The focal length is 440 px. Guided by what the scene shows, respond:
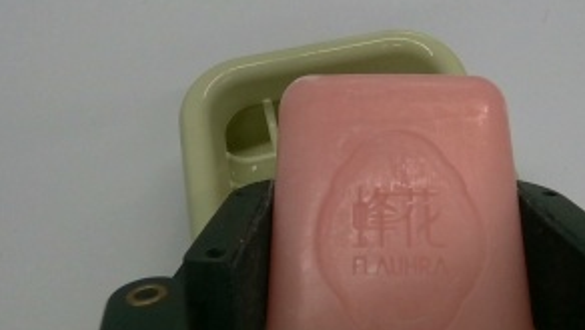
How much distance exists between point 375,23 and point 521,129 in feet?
0.240

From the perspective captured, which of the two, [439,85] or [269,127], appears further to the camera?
[269,127]

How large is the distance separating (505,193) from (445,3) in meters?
0.133

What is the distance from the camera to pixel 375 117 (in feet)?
0.268

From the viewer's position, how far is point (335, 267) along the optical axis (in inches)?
2.83

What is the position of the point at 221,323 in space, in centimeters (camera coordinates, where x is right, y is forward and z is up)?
(-1.1, 6.8, -2.5)

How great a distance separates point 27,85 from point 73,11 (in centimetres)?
3.9

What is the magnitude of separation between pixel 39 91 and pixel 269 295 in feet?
0.472

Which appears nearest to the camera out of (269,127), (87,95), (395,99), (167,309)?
(167,309)

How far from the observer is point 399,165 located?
0.077 meters

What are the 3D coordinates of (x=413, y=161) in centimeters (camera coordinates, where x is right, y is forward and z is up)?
(2.2, 7.7, 0.1)

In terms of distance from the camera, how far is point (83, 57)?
0.604 ft

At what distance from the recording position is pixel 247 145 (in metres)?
0.142

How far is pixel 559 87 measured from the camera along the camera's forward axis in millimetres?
159

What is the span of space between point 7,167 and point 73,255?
4.4 centimetres

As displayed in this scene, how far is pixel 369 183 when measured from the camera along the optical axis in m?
0.076

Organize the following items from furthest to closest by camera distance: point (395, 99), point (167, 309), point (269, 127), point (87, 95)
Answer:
point (87, 95) > point (269, 127) > point (395, 99) > point (167, 309)

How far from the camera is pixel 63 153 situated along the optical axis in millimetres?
163

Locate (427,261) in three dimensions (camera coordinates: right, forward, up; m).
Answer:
(0.023, 0.070, -0.016)

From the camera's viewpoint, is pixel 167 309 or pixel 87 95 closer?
pixel 167 309

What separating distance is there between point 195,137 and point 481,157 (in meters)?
0.076

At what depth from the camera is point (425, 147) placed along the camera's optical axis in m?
0.078

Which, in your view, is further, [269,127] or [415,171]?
[269,127]
